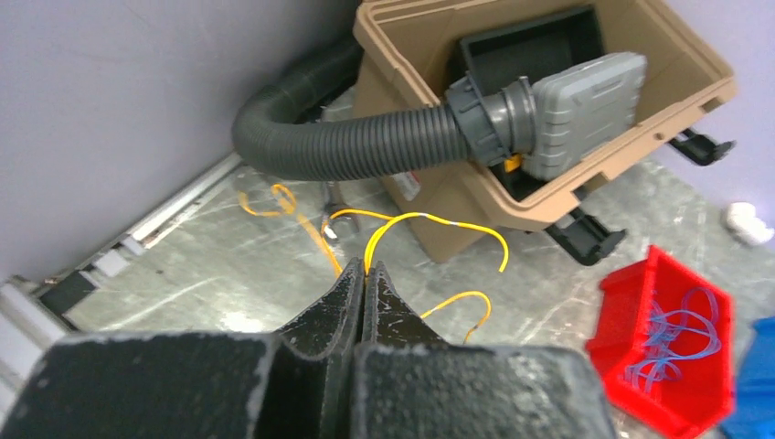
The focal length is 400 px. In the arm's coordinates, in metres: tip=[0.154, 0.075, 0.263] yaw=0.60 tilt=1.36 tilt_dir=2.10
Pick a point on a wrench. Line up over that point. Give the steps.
Wrench: at (334, 203)
Spot straight below the gripper: (294, 357)
Gap right in the image ≈ 0.027 m
Gap up in the image ≈ 0.165 m
Image right, in the arm's axes = (cos(yaw), sin(yaw)) = (cos(0.60), sin(0.60)) = (0.825, 0.565)
Image up, in the arm's axes = (-sin(yaw), cos(yaw)) = (-0.565, 0.825)
Move = gap right * image right + gap up * image up = 0.027 * (0.825, 0.565) + 0.165 * (-0.565, 0.825) = (-0.071, 0.151) m
New position = tip + move = (0.154, 0.075) + (-0.071, 0.151) = (0.083, 0.226) m
Distance to move = sqrt((-0.071)^2 + 0.151^2) = 0.167 m
Lined up to begin with (within 0.02 m)? 0.167 >= 0.02, so no
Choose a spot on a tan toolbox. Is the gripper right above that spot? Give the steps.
Tan toolbox: at (410, 31)
Spot straight below the gripper: (294, 357)
Gap right in the image ≈ 0.063 m
Gap up in the image ≈ 0.287 m
Image right, in the arm's axes = (cos(yaw), sin(yaw)) = (cos(0.60), sin(0.60)) = (0.825, 0.565)
Image up, in the arm's axes = (-sin(yaw), cos(yaw)) = (-0.565, 0.825)
Move = gap right * image right + gap up * image up = 0.063 * (0.825, 0.565) + 0.287 * (-0.565, 0.825) = (-0.110, 0.272) m
New position = tip + move = (0.154, 0.075) + (-0.110, 0.272) = (0.044, 0.347) m
Distance to move = sqrt((-0.110)^2 + 0.272^2) = 0.293 m
Lined up (within 0.02 m)? 0.293 >= 0.02, so no
